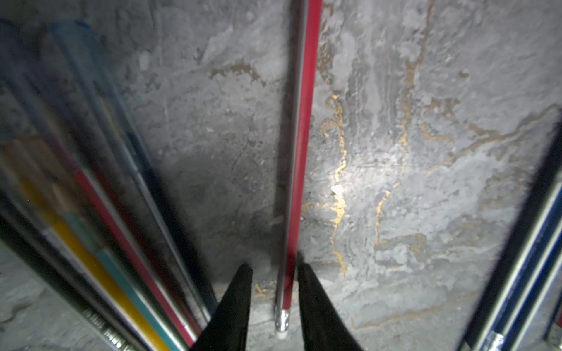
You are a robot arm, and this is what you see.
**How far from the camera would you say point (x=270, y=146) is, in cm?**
~7.9 cm.

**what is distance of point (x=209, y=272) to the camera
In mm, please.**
~94 mm.

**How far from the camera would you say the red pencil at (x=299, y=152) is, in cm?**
~7.5 cm.

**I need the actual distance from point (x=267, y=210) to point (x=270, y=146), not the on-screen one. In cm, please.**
~2.7 cm.

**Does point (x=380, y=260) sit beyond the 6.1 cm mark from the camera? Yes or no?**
Yes.

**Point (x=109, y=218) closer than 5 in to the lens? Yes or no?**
Yes.

